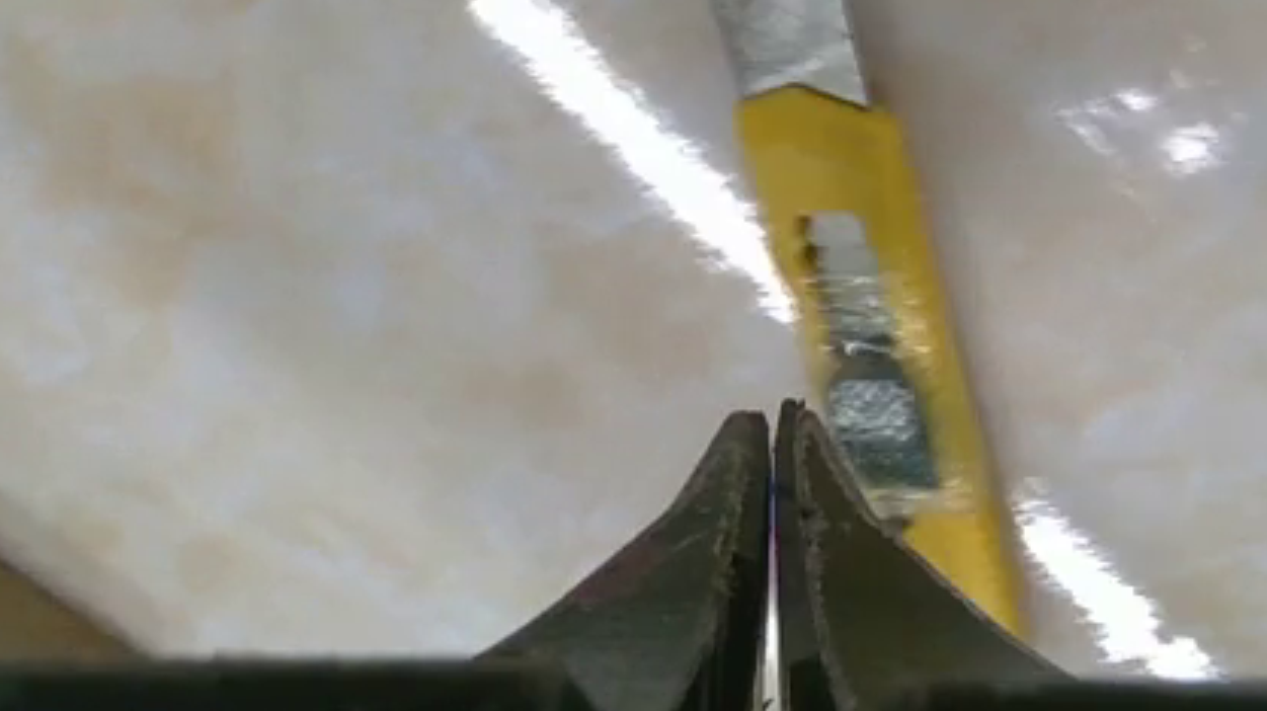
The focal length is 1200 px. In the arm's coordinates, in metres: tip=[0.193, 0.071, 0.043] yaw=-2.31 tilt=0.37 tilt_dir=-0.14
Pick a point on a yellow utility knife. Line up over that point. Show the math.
Yellow utility knife: pixel (852, 290)
Going straight down, the gripper lands at: (819, 304)
Error right in the image ~ 0.004 m
Error up in the image ~ 0.004 m
Image right, in the arm's axes = (cos(yaw), sin(yaw)) = (cos(-2.31), sin(-2.31)) = (-0.674, -0.739)
Image up, in the arm's axes = (-sin(yaw), cos(yaw)) = (0.739, -0.674)
Move = error right * image right + error up * image up = 0.004 * (-0.674, -0.739) + 0.004 * (0.739, -0.674) = (0.000, -0.006) m
Goal = tip + move = (0.193, 0.071) + (0.000, -0.006) = (0.193, 0.065) m
Length of the move = sqrt(0.000**2 + (-0.006)**2) = 0.006 m
Lined up to begin with (within 0.02 m)? 0.006 < 0.02, so yes
